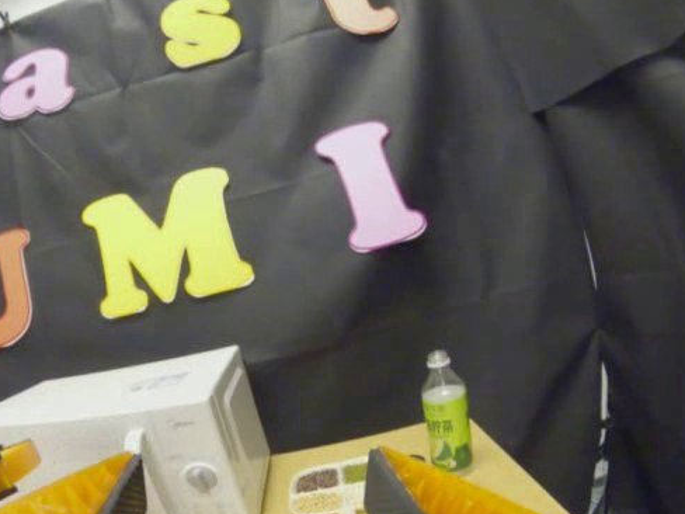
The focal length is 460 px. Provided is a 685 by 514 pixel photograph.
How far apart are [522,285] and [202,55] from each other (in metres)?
0.95

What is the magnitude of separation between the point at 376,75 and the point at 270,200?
1.382 ft

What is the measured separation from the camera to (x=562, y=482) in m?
0.92

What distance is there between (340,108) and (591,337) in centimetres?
82.6

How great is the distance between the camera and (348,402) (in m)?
0.90

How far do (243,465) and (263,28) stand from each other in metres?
1.06

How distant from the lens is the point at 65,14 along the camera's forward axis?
3.072 feet

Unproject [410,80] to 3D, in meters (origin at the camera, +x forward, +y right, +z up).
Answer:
(0.956, 0.173, 0.452)

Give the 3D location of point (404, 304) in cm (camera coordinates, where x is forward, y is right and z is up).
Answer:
(92.7, 13.2, -10.8)

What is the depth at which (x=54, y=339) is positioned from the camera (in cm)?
86.3

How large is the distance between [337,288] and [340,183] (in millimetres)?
251

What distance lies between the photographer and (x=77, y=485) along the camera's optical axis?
103 millimetres

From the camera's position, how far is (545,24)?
76.0 centimetres

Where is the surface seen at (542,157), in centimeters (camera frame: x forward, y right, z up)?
(94.3, 46.8, 25.5)

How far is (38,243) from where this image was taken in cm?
87.7

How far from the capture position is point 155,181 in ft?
3.05

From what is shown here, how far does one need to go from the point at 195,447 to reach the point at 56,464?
0.681ft

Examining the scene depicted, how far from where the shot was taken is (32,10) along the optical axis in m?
0.96
